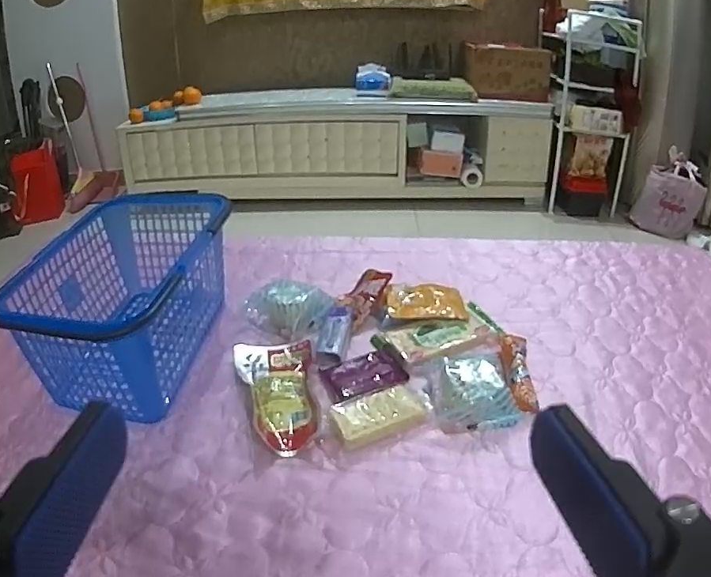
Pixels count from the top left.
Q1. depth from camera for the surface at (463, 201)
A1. In this image, the depth of the surface at (463, 201) is roughly 1.85 metres.

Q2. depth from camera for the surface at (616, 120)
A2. In this image, the depth of the surface at (616, 120) is roughly 1.54 metres.

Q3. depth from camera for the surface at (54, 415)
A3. In this image, the depth of the surface at (54, 415) is roughly 0.39 metres.

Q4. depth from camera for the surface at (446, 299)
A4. In this image, the depth of the surface at (446, 299) is roughly 0.53 metres.

